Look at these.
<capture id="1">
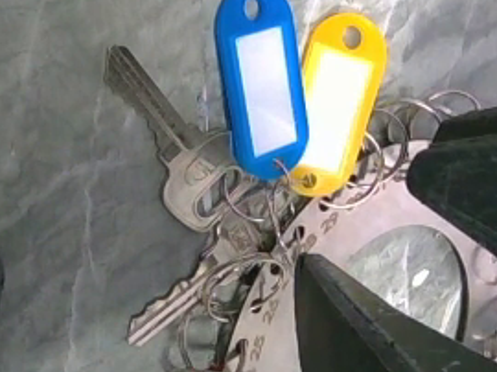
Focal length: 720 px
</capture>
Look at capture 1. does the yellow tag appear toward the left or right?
right
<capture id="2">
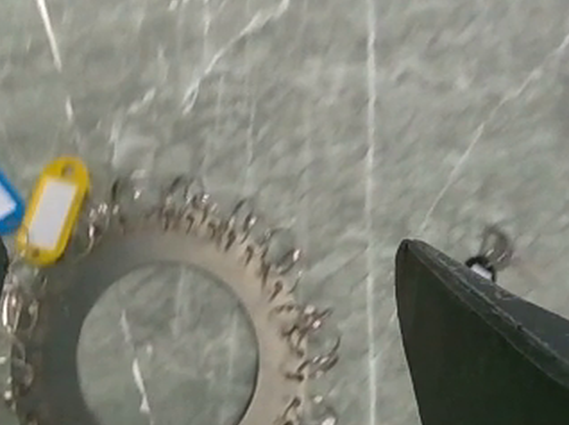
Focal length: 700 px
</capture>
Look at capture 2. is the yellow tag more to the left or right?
left
